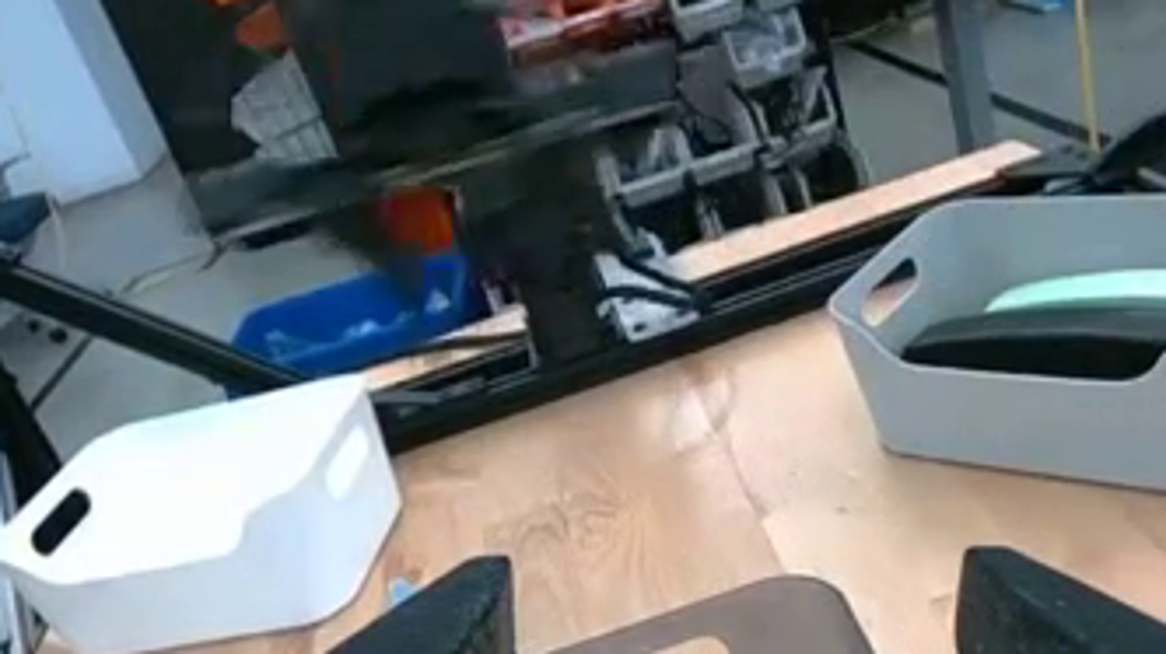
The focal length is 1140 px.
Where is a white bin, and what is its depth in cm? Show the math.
Position in the image: (204, 533)
Endpoints: (7, 573), (392, 484)
Size in pixels = sqrt((392 - 7)**2 + (573 - 484)**2) = 395 px
Physical size ~ 20.5 cm
Depth = focal length * physical size / size in pixels = 1140 * 20.5 / 395 = 59.2 cm
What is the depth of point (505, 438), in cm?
73.5
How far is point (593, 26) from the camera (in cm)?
231.2
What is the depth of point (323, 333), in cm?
242.0
